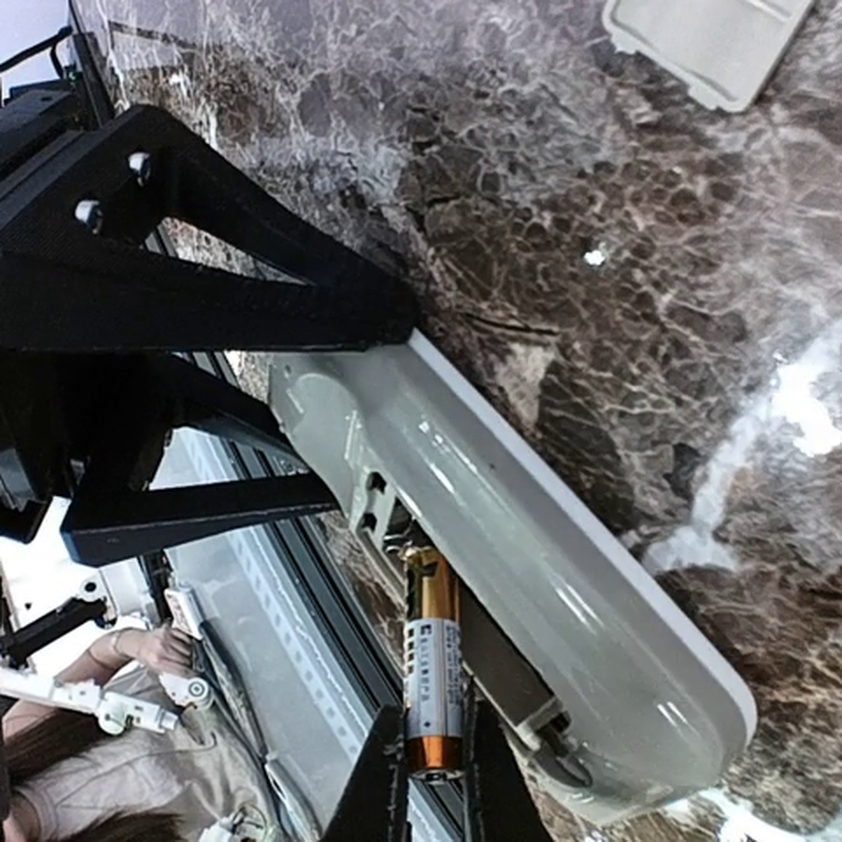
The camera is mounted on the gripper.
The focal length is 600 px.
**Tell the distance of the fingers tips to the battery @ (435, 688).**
0.9 centimeters

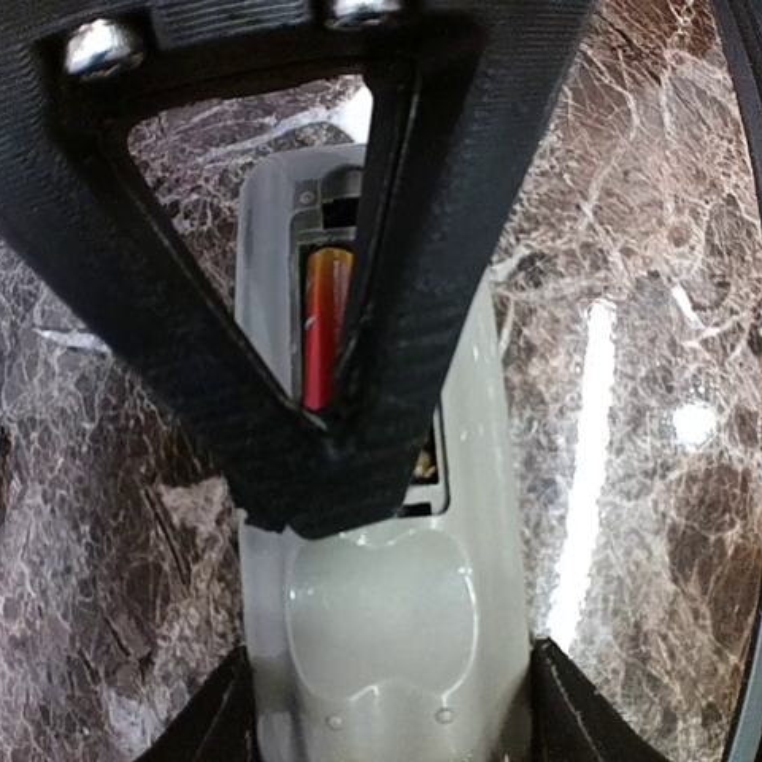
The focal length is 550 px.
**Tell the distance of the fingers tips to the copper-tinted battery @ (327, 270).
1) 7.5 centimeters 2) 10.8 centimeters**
1

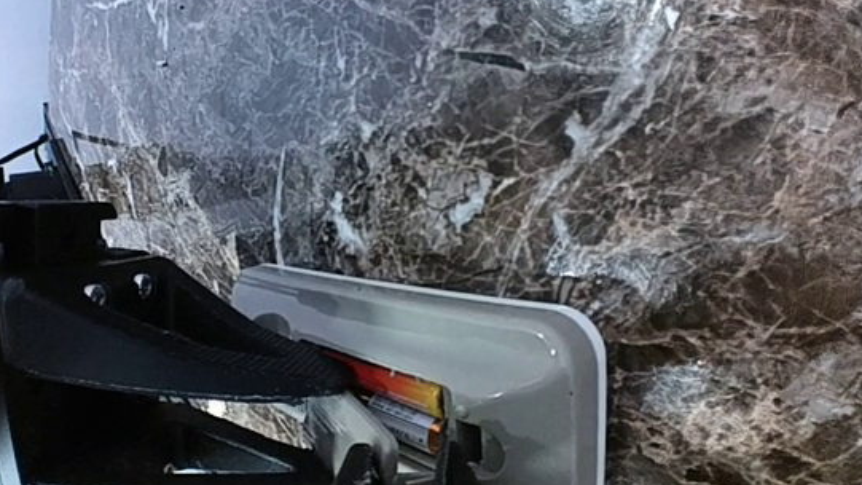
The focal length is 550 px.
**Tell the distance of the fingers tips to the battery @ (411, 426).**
1.7 centimeters

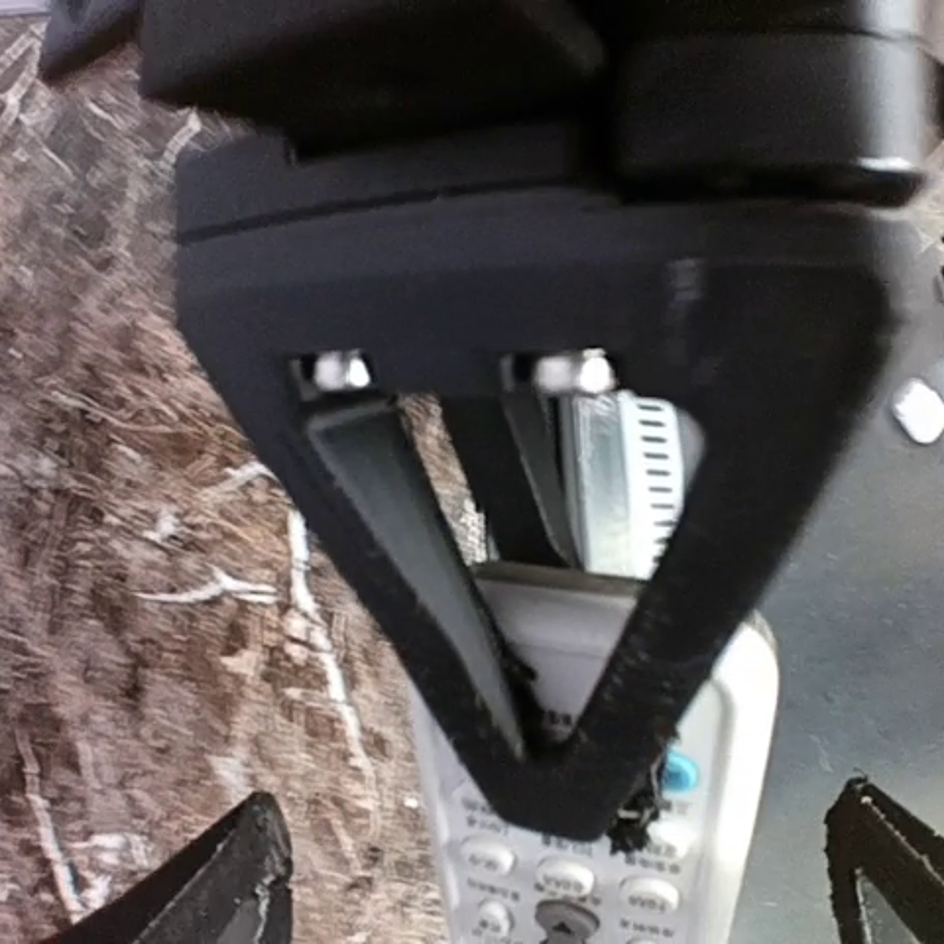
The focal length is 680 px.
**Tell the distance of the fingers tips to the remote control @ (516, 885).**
1.1 centimeters

